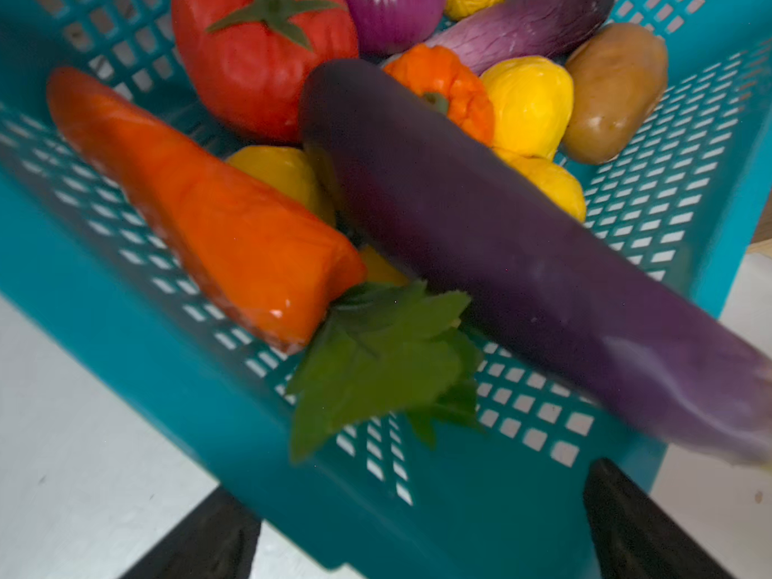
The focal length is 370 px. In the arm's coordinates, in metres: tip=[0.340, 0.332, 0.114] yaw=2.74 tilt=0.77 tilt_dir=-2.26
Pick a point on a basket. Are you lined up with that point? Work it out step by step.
Basket: pixel (203, 397)
Where the gripper would land if it went straight down: (369, 429)
Error right in the image ≈ -0.051 m
Error up in the image ≈ 0.021 m
Image right, in the arm's axes = (cos(yaw), sin(yaw)) = (cos(2.74), sin(2.74)) = (-0.920, 0.391)
Image up, in the arm's axes = (-sin(yaw), cos(yaw)) = (-0.391, -0.920)
Move = error right × image right + error up × image up = -0.051 × (-0.920, 0.391) + 0.021 × (-0.391, -0.920) = (0.039, -0.039) m
New position = tip + move = (0.340, 0.332) + (0.039, -0.039) = (0.379, 0.293) m
Length of the move = √(0.039² + (-0.039)²) = 0.055 m
Lined up (within 0.02 m)? 0.055 ≥ 0.02, so no
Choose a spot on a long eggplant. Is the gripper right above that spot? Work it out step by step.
Long eggplant: pixel (520, 257)
Where the gripper would land if it went straight down: (369, 429)
Error right in the image ≈ 0.022 m
Error up in the image ≈ 0.052 m
Image right, in the arm's axes = (cos(yaw), sin(yaw)) = (cos(2.74), sin(2.74)) = (-0.920, 0.391)
Image up, in the arm's axes = (-sin(yaw), cos(yaw)) = (-0.391, -0.920)
Move = error right × image right + error up × image up = 0.022 × (-0.920, 0.391) + 0.052 × (-0.391, -0.920) = (-0.041, -0.039) m
New position = tip + move = (0.340, 0.332) + (-0.041, -0.039) = (0.299, 0.293) m
Length of the move = √((-0.041)² + (-0.039)²) = 0.057 m
Lined up (within 0.02 m)? 0.057 ≥ 0.02, so no
